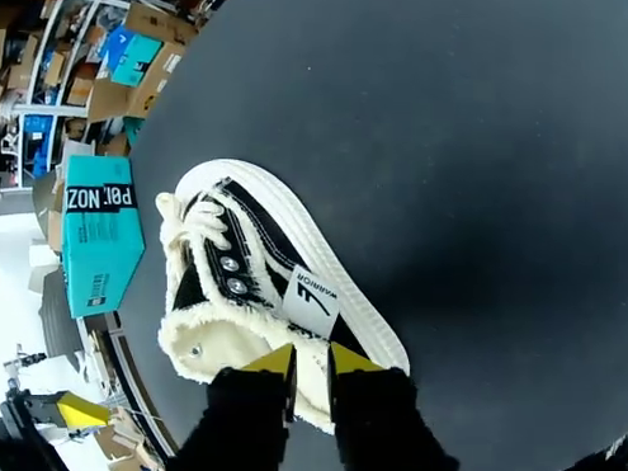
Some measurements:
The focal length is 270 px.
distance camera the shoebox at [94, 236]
32.1 centimetres
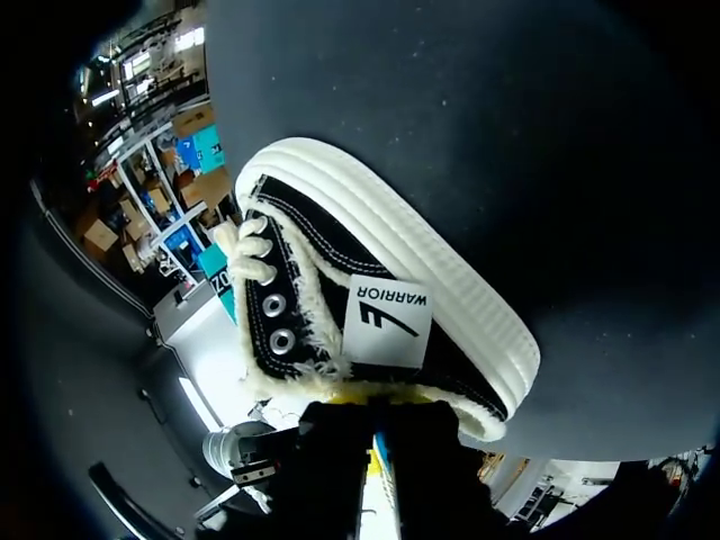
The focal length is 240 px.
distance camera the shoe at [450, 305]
9.3 centimetres
